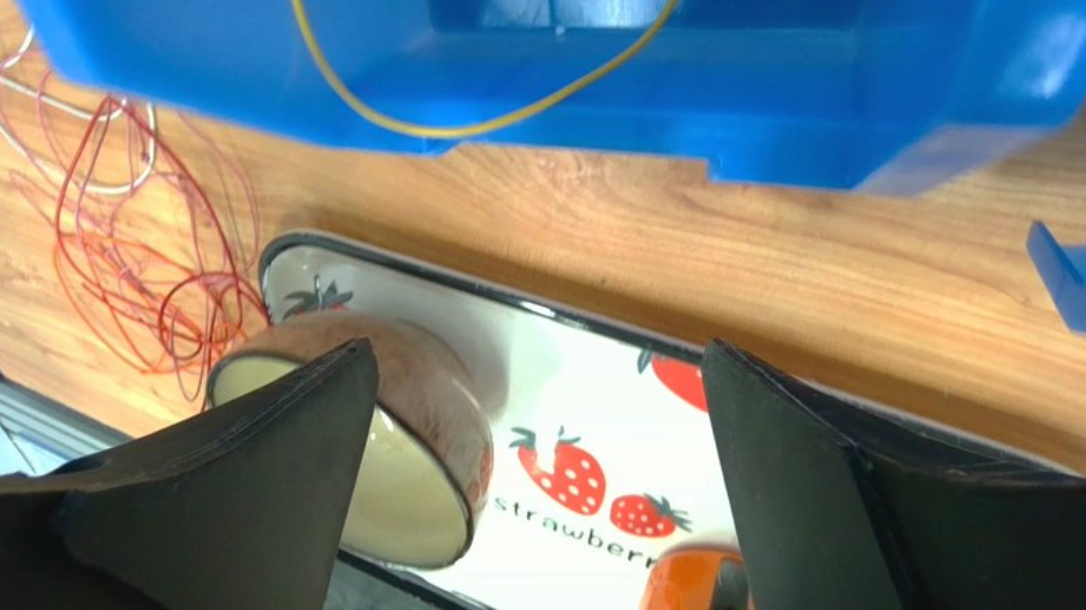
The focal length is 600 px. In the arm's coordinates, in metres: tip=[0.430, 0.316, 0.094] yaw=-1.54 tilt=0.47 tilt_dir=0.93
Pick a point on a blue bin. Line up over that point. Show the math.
Blue bin: pixel (844, 43)
Where the gripper would land: (621, 209)
Error right in the picture ≈ 0.057 m
Error up in the picture ≈ 0.062 m
Picture right, in the arm's axes = (cos(yaw), sin(yaw)) = (cos(-1.54), sin(-1.54)) = (0.031, -1.000)
Picture up, in the arm's axes = (-sin(yaw), cos(yaw)) = (1.000, 0.031)
Move = error right × picture right + error up × picture up = 0.057 × (0.031, -1.000) + 0.062 × (1.000, 0.031) = (0.064, -0.055) m
New position = tip + move = (0.430, 0.316) + (0.064, -0.055) = (0.494, 0.261) m
Distance to move = √(0.064² + (-0.055)²) = 0.084 m
Lined up to begin with (within 0.02 m)? 0.084 ≥ 0.02, so no
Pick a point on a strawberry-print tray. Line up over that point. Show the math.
Strawberry-print tray: pixel (606, 482)
Where the gripper would land: (621, 209)
Error right in the picture ≈ 0.002 m
Error up in the picture ≈ -0.149 m
Picture right, in the arm's axes = (cos(yaw), sin(yaw)) = (cos(-1.54), sin(-1.54)) = (0.031, -1.000)
Picture up, in the arm's axes = (-sin(yaw), cos(yaw)) = (1.000, 0.031)
Move = error right × picture right + error up × picture up = 0.002 × (0.031, -1.000) + (-0.149) × (1.000, 0.031) = (-0.149, -0.007) m
New position = tip + move = (0.430, 0.316) + (-0.149, -0.007) = (0.281, 0.309) m
Distance to move = √((-0.149)² + (-0.007)²) = 0.149 m
Lined up to begin with (within 0.02 m)? 0.149 ≥ 0.02, so no
